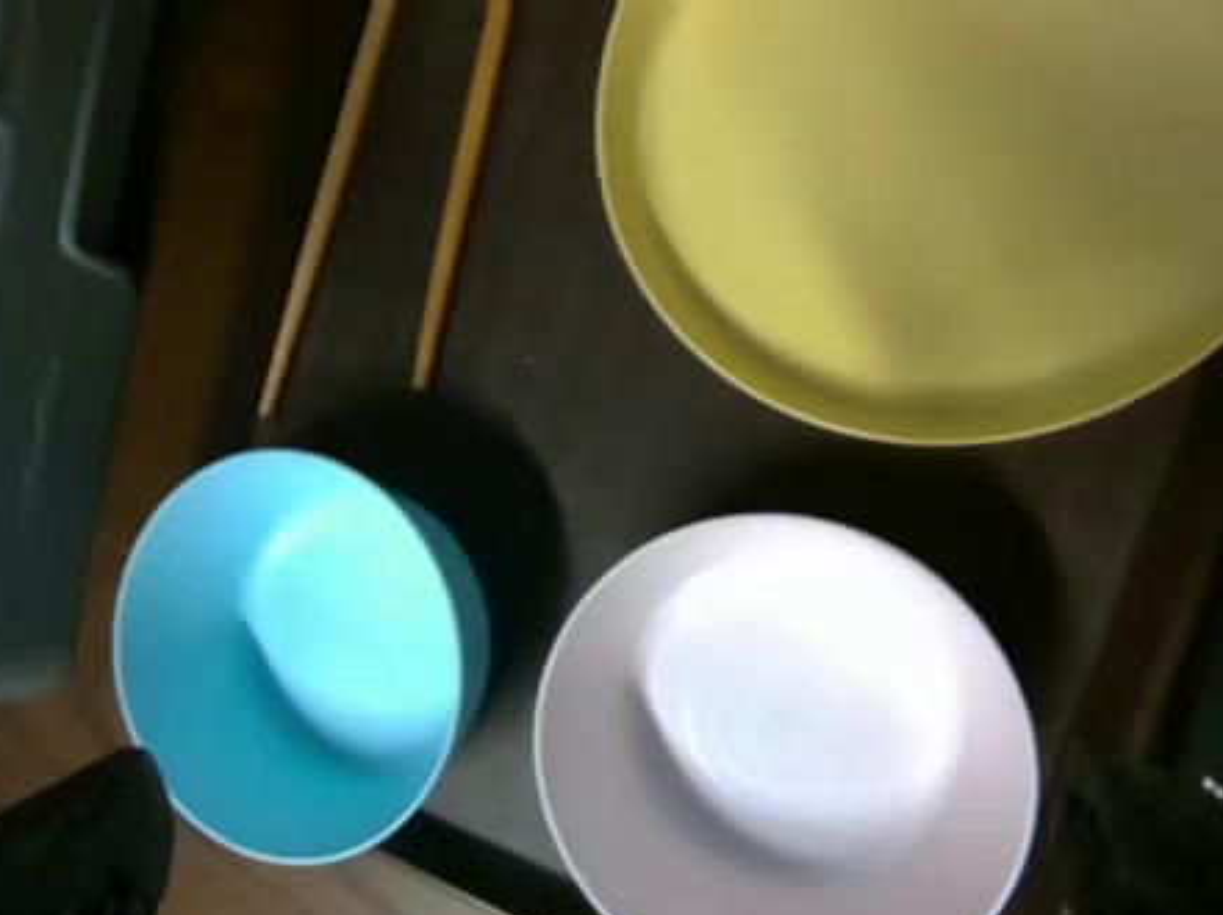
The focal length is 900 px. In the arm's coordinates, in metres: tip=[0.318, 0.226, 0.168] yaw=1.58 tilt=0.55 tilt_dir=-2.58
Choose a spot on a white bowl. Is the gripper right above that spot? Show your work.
White bowl: pixel (783, 694)
Where the gripper would land: (774, 639)
Offset right in the image ~ 0.002 m
Offset up in the image ~ -0.016 m
Image right, in the arm's axes = (cos(yaw), sin(yaw)) = (cos(1.58), sin(1.58)) = (-0.009, 1.000)
Image up, in the arm's axes = (-sin(yaw), cos(yaw)) = (-1.000, -0.009)
Move = offset right * image right + offset up * image up = 0.002 * (-0.009, 1.000) + (-0.016) * (-1.000, -0.009) = (0.016, 0.002) m
New position = tip + move = (0.318, 0.226) + (0.016, 0.002) = (0.334, 0.228) m
Distance to move = sqrt(0.016**2 + 0.002**2) = 0.016 m
Lined up (within 0.02 m)? 0.016 < 0.02, so yes
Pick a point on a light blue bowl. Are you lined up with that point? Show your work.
Light blue bowl: pixel (303, 639)
Where the gripper would land: (774, 639)
Offset right in the image ~ -0.158 m
Offset up in the image ~ -0.009 m
Image right, in the arm's axes = (cos(yaw), sin(yaw)) = (cos(1.58), sin(1.58)) = (-0.009, 1.000)
Image up, in the arm's axes = (-sin(yaw), cos(yaw)) = (-1.000, -0.009)
Move = offset right * image right + offset up * image up = -0.158 * (-0.009, 1.000) + (-0.009) * (-1.000, -0.009) = (0.010, -0.158) m
New position = tip + move = (0.318, 0.226) + (0.010, -0.158) = (0.328, 0.068) m
Distance to move = sqrt(0.010**2 + (-0.158)**2) = 0.158 m
Lined up (within 0.02 m)? 0.158 >= 0.02, so no
